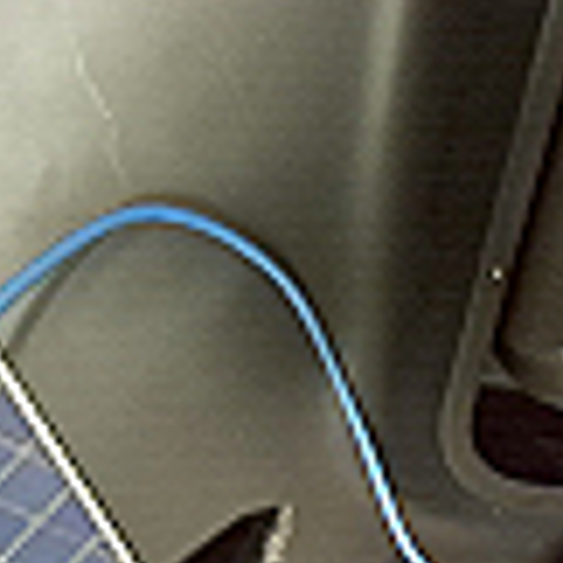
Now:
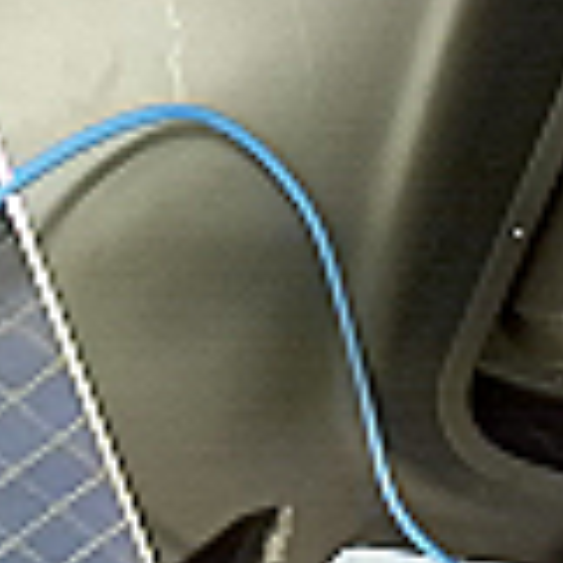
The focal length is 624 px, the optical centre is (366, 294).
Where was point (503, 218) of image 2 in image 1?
[478, 260]
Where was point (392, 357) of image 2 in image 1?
[387, 406]
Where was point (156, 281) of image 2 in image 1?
[135, 376]
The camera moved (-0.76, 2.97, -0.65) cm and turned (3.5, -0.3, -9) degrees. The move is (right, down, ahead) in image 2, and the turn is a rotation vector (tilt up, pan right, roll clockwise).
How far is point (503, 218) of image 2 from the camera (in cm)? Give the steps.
In image 1: (478, 260)
Lens distortion: small
With the camera's turn undone = (478, 260) rotated by (-3.5, 0.3, 9) degrees = (482, 316)
Shift in y = 316 − 218 = 98 px
Pixels from centre = 316 − 294 = 22 px
Depth = (focal length × move down − pixels from centre × move ahead) / shift = (624 × 2.97 − 22 × (-0.65)) / 98 = (1853.28 − (-14.3)) / 98 = 1867.58 / 98 = 19.1 cm
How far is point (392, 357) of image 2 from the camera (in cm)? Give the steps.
In image 1: (387, 406)
Lens distortion: small
With the camera's turn undone = (387, 406) rotated by (-3.5, 0.3, 9) degrees = (370, 448)
Shift in y = 448 − 357 = 91 px
Pixels from centre = 448 − 294 = 154 px
Depth = (focal length × move down − pixels from centre × move ahead) / shift = (624 × 2.97 − 154 × (-0.65)) / 91 = (1853.28 − (-100.1)) / 91 = 1953.38 / 91 = 21.5 cm
